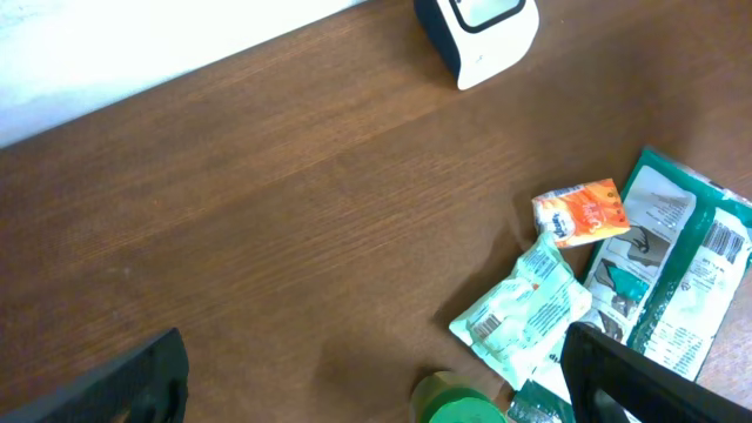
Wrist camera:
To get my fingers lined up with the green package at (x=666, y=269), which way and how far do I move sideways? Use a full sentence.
The left/right gap between the gripper fingers and the green package at (x=666, y=269) measures 27.9 centimetres right.
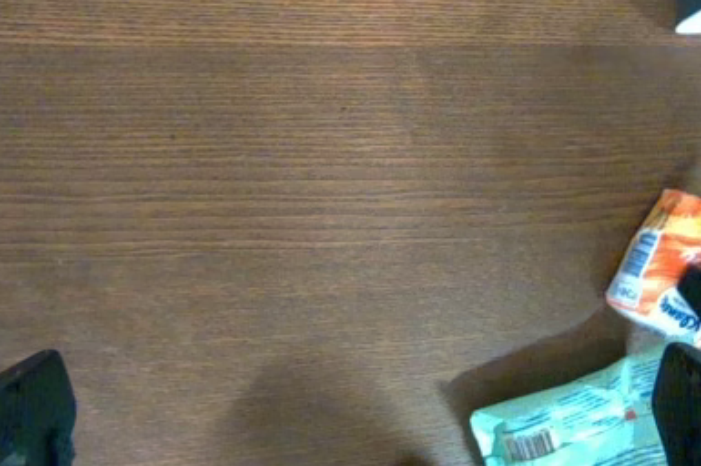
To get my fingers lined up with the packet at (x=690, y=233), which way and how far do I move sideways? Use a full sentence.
The left/right gap between the gripper fingers and the packet at (x=690, y=233) measures 17.5 centimetres right.
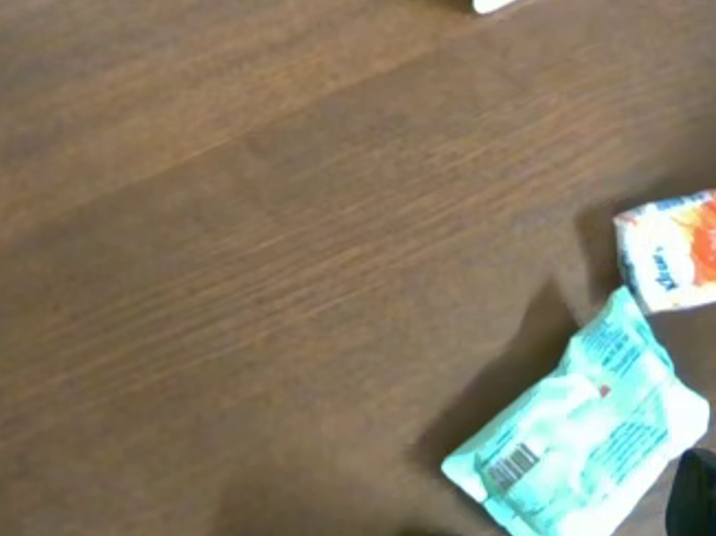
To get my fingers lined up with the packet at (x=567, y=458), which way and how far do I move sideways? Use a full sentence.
The left/right gap between the gripper fingers and the packet at (x=567, y=458) measures 11.7 centimetres right.
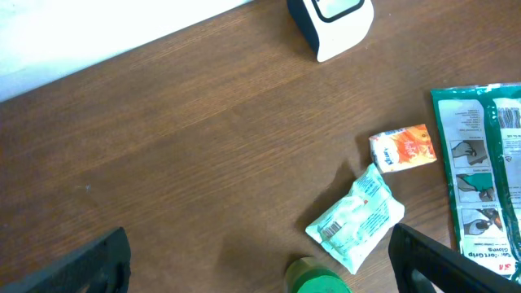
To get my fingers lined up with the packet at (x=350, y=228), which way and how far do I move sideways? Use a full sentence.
The left/right gap between the gripper fingers and the packet at (x=350, y=228) measures 11.5 centimetres right.
